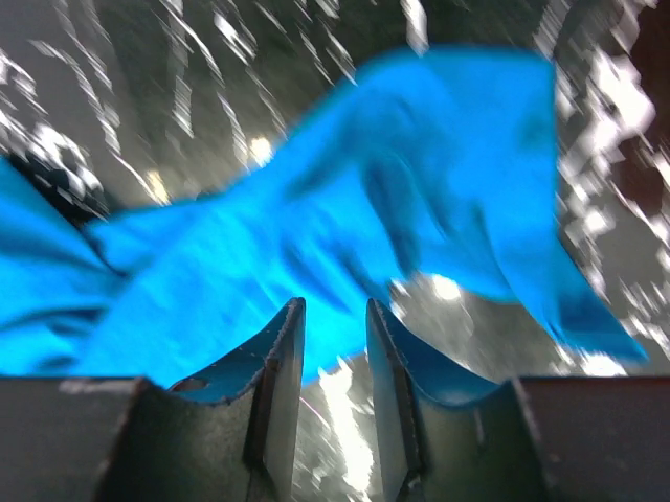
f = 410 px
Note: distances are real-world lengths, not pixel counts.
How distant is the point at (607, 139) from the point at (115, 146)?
10.7 inches.

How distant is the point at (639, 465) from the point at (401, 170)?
7.5 inches.

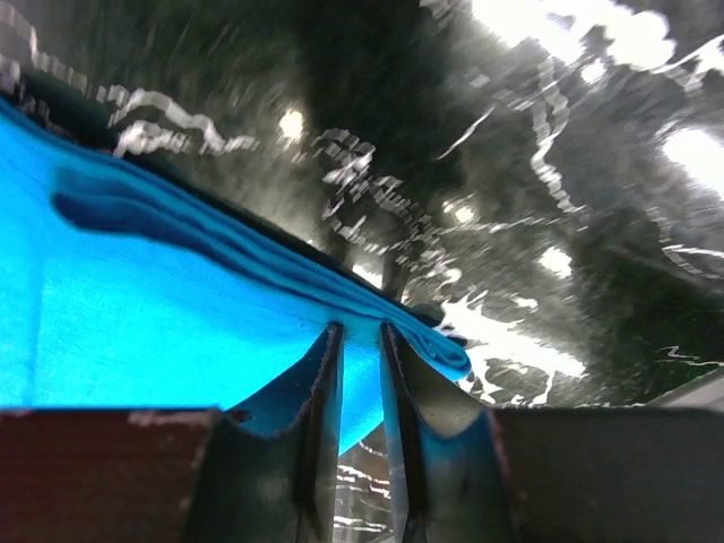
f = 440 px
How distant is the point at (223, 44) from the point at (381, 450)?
7.4 inches.

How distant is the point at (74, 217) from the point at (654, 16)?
5.7 inches.

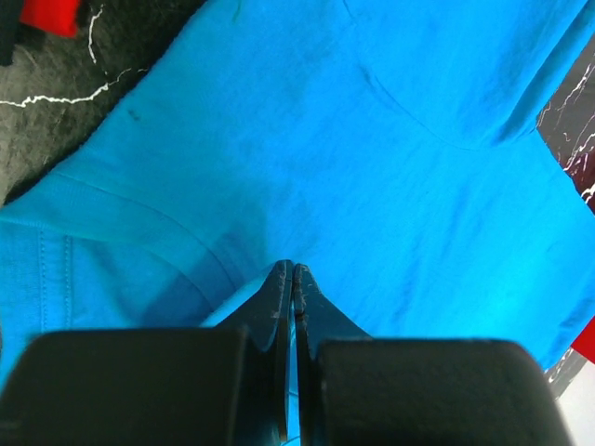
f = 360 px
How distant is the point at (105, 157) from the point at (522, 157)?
10.1 inches.

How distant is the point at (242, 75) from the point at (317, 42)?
1.4 inches.

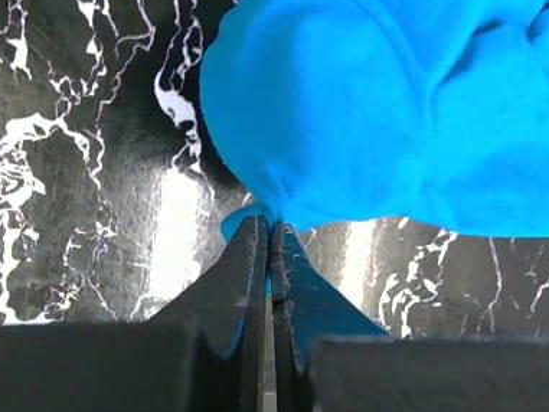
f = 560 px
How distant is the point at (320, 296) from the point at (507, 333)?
15.8 inches.

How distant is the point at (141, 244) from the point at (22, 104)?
4.0 inches.

